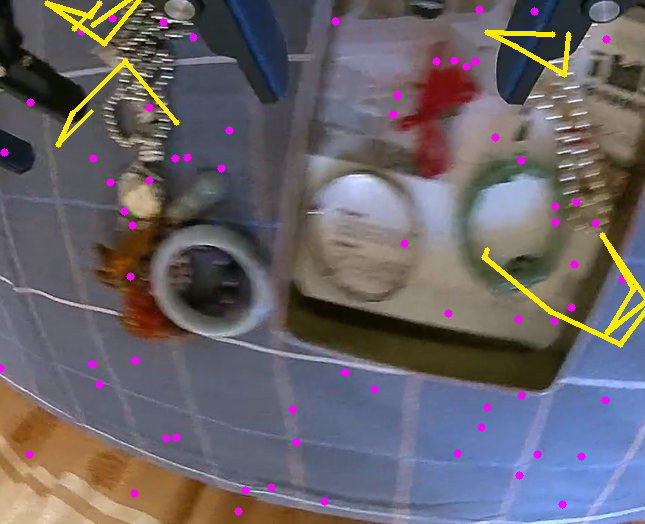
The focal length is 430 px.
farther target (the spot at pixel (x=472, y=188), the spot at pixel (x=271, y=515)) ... the spot at pixel (x=271, y=515)
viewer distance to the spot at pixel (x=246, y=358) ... 12 in
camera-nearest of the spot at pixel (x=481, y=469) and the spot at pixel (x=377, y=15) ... the spot at pixel (x=377, y=15)
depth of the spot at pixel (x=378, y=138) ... 8 in
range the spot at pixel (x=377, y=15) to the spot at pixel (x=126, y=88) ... 6 in
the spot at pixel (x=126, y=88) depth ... 9 in
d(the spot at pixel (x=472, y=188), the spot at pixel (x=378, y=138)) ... 2 in
